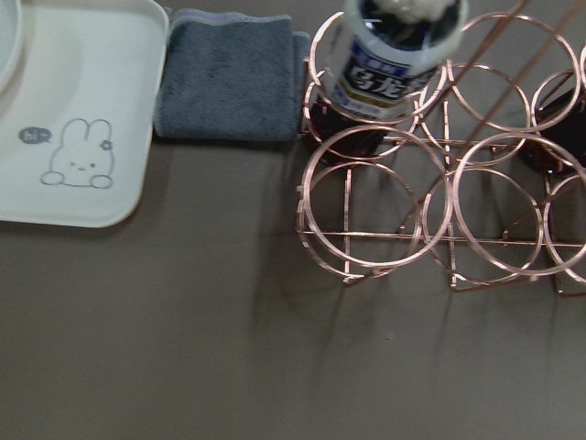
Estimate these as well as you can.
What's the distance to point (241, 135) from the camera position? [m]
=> 0.367
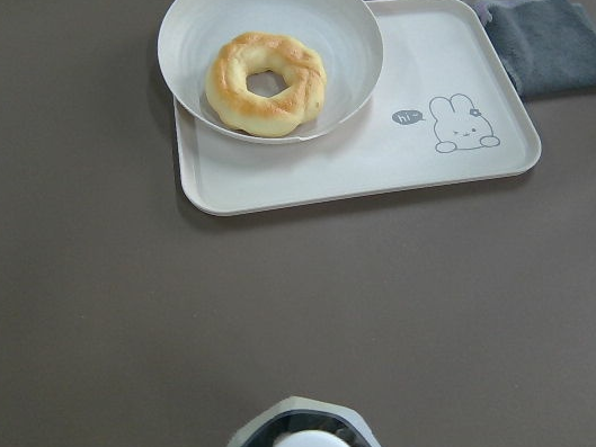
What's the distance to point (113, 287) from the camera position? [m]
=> 0.381
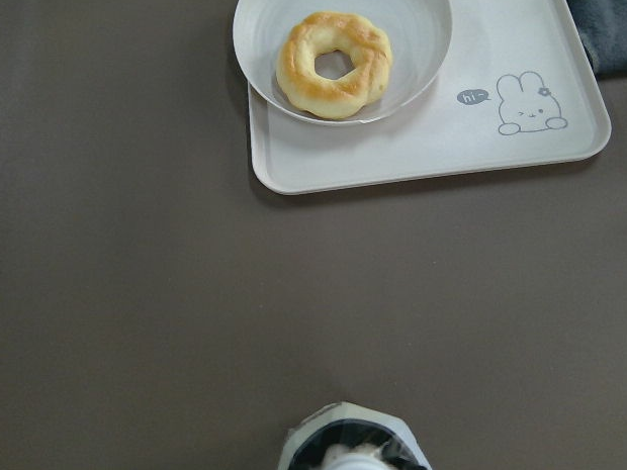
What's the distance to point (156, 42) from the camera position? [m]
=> 0.474
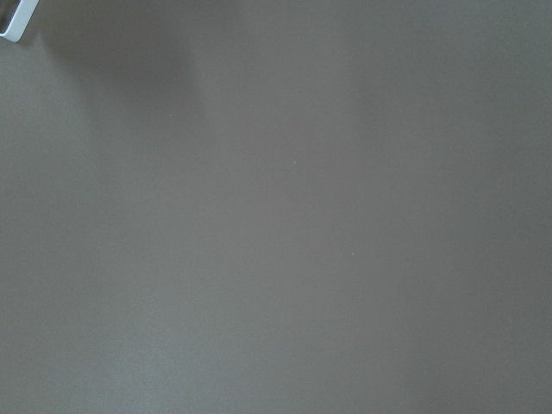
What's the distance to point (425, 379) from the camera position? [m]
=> 0.310
